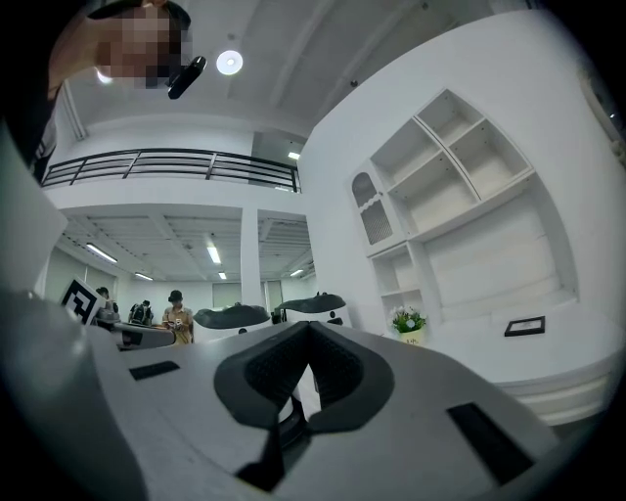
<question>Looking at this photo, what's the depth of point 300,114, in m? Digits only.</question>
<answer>3.68</answer>
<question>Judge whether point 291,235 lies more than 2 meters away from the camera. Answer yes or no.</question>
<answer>yes</answer>
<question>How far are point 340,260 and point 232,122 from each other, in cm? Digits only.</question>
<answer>418</answer>
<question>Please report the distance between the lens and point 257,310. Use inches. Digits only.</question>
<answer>37</answer>
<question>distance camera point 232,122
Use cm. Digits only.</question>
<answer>276</answer>
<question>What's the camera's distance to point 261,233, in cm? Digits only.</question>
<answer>302</answer>
